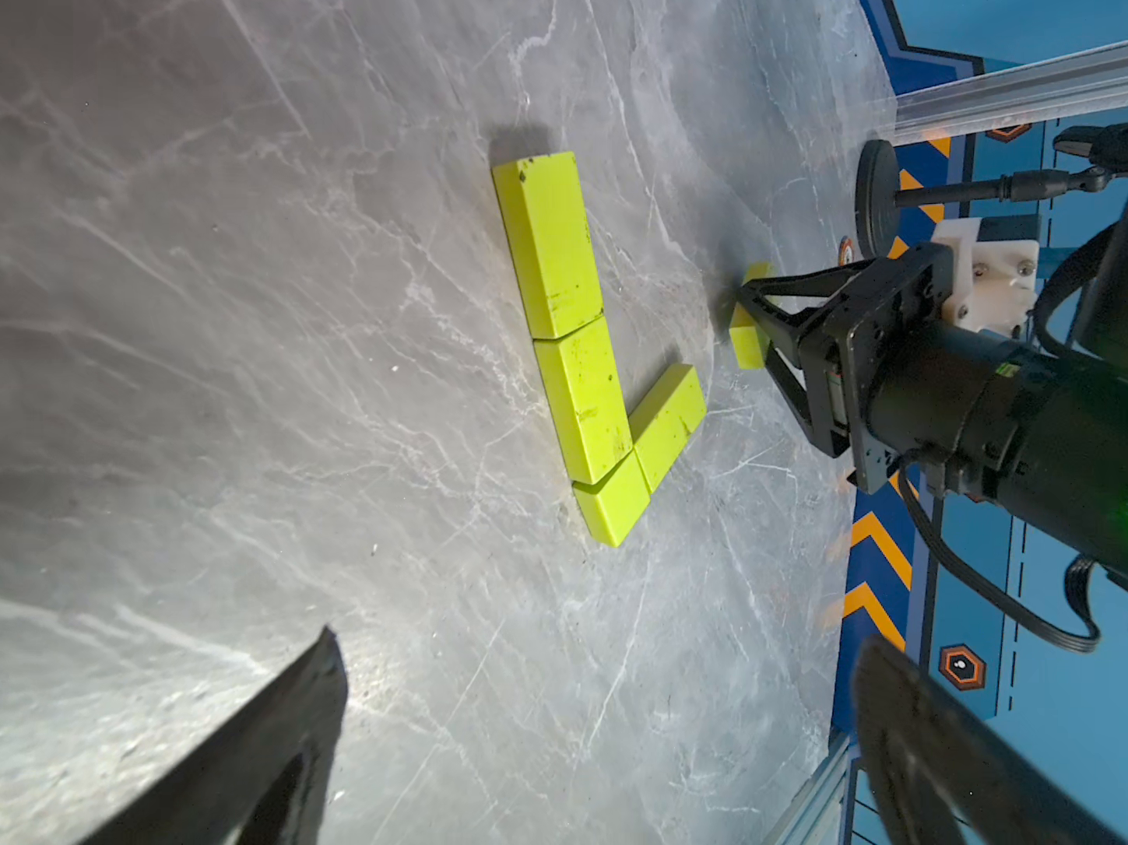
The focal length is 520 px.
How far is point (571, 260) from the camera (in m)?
0.20
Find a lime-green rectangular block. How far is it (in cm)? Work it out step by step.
Pixel: (540, 198)
Opposite edges: (512, 255), (589, 237)
Apparent size = sqrt((589 - 512)^2 + (255 - 237)^2) = 79 px
Actual size ≈ 3.0 cm
Depth = focal length * actual size / apparent size = 520 * 3.0 / 79 = 19.7 cm
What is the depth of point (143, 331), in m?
0.12
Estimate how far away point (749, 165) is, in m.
0.34
